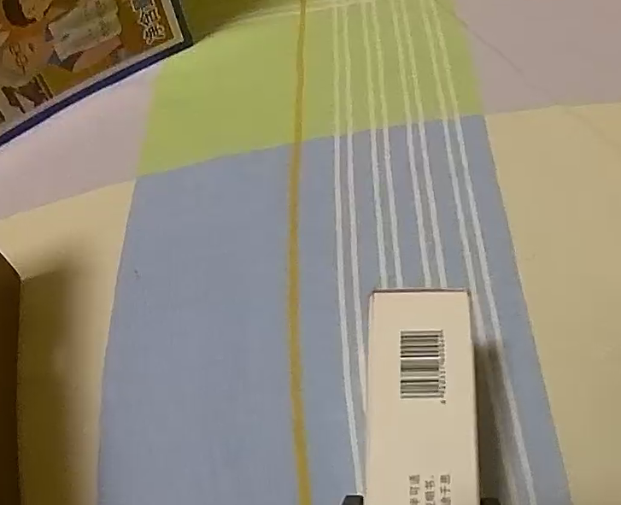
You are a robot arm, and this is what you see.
line length the spot at <446, 8> to the checked cloth at <612, 174>	5.1 in
less depth (the spot at <479, 243> vs the spot at <446, 8>)	the spot at <479, 243>
the checked cloth at <612, 174> depth value	8.8 in
the spot at <464, 331> z-depth	5.7 in
the spot at <215, 153>/the spot at <538, 341> closer to camera	the spot at <538, 341>
the spot at <417, 196> camera range	9.1 in
viewer distance to the spot at <371, 492>	5.0 in
the spot at <371, 492> to the spot at <464, 331> dist	1.7 in
